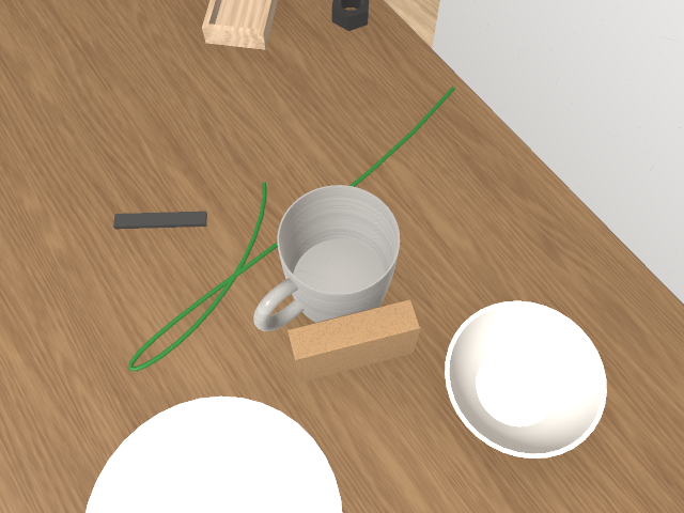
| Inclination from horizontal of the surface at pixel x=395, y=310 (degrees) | 0 degrees |
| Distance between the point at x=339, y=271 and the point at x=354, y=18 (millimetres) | 239 millimetres |
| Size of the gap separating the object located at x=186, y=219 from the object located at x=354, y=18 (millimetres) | 215 millimetres |
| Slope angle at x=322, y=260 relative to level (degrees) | 0 degrees |
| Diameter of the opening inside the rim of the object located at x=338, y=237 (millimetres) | 77 millimetres |
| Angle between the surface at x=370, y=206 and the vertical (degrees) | 1 degree |
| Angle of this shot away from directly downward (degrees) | 25 degrees |
